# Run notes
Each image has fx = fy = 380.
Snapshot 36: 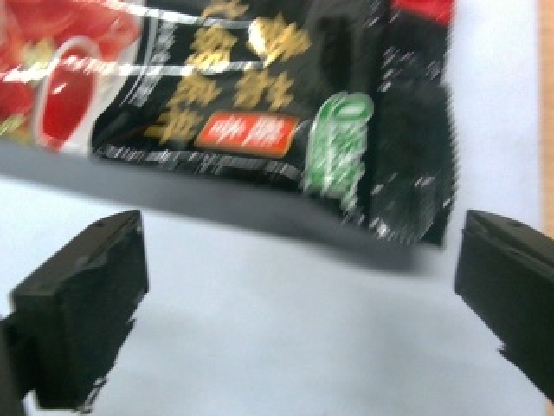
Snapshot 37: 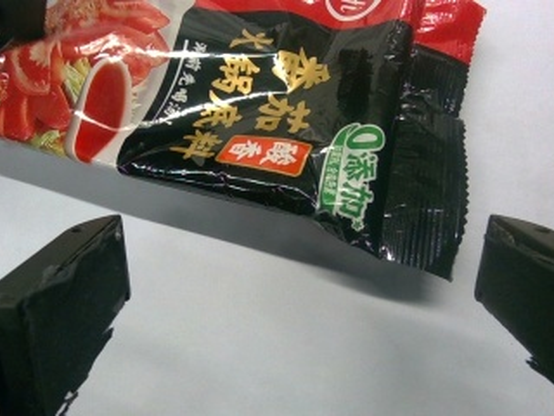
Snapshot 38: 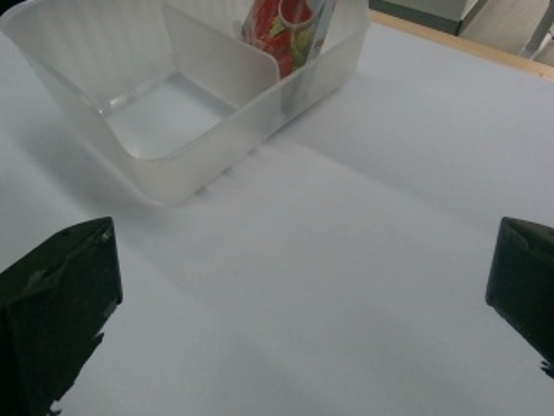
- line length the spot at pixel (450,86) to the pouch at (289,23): 0.162 metres.
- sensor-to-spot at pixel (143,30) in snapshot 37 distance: 0.169 metres.
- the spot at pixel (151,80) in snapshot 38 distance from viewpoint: 0.327 metres.
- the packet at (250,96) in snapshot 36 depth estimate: 0.141 metres.
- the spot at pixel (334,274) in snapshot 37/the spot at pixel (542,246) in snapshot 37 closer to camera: The spot at pixel (542,246) in snapshot 37.
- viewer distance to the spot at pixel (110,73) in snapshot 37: 0.162 metres.
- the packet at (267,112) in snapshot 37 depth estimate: 0.152 metres.
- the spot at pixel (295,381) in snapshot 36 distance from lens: 0.123 metres.
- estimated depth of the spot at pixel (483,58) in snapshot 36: 0.180 metres.
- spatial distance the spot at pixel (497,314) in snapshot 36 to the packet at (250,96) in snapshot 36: 0.105 metres.
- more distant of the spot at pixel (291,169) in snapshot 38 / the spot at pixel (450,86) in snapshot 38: The spot at pixel (450,86) in snapshot 38.
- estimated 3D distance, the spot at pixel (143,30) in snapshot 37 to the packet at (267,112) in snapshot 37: 0.073 metres.
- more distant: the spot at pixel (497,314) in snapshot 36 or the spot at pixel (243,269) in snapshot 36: The spot at pixel (243,269) in snapshot 36.
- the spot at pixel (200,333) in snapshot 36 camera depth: 0.131 metres.
